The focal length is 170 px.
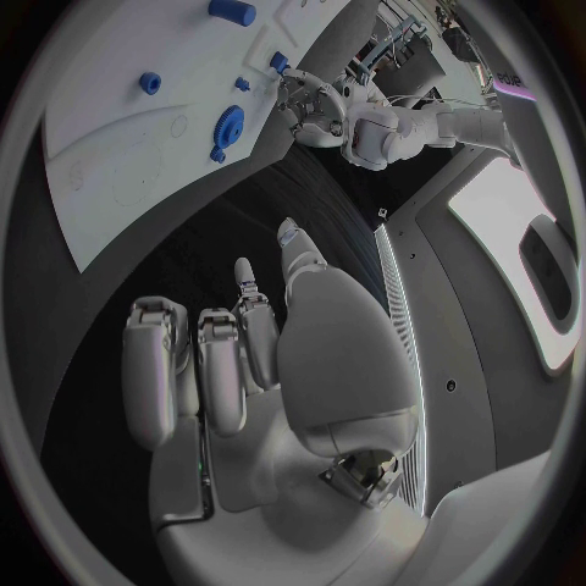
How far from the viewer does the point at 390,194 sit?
2.518 meters

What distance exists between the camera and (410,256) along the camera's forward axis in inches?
73.75

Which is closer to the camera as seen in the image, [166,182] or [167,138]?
[167,138]

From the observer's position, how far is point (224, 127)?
0.181 metres

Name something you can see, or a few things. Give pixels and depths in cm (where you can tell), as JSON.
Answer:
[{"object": "board", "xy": [122, 159]}, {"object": "gear", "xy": [228, 126], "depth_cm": 18.6}]

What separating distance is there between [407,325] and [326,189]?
5.901 ft

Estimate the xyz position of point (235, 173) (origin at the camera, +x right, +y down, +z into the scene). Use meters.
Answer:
(-0.139, -0.249, 0.375)

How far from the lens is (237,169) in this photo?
1.214ft

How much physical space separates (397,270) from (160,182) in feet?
8.308

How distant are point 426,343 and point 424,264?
867mm

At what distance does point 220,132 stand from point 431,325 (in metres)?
1.872

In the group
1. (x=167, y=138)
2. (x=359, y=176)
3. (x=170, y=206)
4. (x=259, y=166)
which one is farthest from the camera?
(x=359, y=176)

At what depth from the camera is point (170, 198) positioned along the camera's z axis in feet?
0.649

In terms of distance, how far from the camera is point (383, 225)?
280.4 cm

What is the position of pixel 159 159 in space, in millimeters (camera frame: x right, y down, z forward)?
(-145, -120, 127)

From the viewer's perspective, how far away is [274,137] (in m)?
0.430

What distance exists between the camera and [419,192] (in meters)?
2.216

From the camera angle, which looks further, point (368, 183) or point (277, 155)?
point (368, 183)
